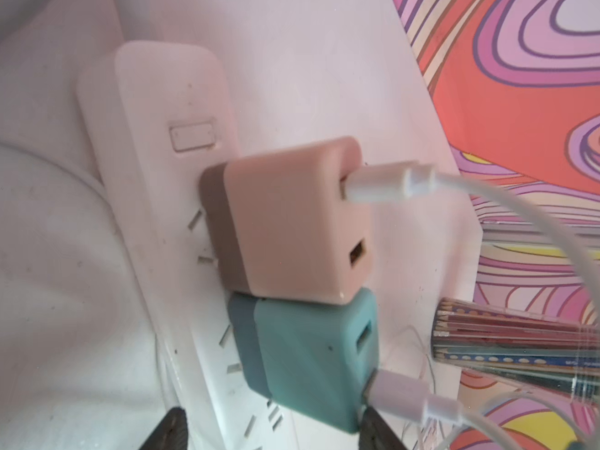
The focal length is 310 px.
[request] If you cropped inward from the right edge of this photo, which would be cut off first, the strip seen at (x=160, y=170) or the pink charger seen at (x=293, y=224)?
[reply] the pink charger
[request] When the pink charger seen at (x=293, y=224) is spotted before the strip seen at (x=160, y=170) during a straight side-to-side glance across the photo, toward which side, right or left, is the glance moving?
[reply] left
